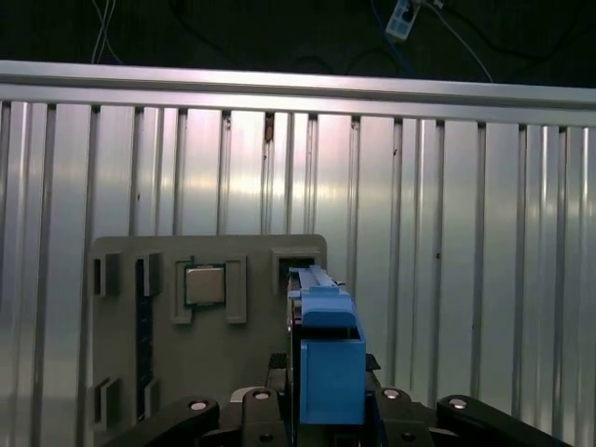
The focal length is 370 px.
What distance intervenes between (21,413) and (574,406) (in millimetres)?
506

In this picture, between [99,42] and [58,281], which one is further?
[99,42]

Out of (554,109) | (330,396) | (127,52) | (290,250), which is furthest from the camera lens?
(127,52)

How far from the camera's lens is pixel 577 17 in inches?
48.32

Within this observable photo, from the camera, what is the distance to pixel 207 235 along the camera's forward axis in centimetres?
33.6

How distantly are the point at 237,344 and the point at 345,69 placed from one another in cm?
107.8

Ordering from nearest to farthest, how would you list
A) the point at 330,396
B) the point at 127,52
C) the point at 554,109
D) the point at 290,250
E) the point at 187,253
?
the point at 330,396 < the point at 290,250 < the point at 187,253 < the point at 554,109 < the point at 127,52

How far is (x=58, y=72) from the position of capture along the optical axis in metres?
0.335

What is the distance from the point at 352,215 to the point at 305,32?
1045mm

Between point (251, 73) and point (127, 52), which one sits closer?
point (251, 73)

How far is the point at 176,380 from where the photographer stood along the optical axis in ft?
1.068

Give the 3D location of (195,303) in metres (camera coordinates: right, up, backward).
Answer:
(-0.087, -0.065, -0.317)

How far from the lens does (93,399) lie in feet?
0.990

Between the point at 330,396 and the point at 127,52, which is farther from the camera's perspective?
the point at 127,52

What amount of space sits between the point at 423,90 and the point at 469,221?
13.0 centimetres

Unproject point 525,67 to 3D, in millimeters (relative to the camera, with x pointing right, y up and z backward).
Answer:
(763, 533, -1213)

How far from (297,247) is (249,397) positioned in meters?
0.222

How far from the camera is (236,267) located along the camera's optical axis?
32.3cm

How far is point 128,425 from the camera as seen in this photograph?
0.317 meters

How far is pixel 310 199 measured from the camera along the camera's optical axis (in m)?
0.342

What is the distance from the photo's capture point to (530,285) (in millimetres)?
344

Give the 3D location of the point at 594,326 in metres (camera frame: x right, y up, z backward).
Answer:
(0.282, -0.093, -0.345)

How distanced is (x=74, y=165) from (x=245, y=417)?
323 mm
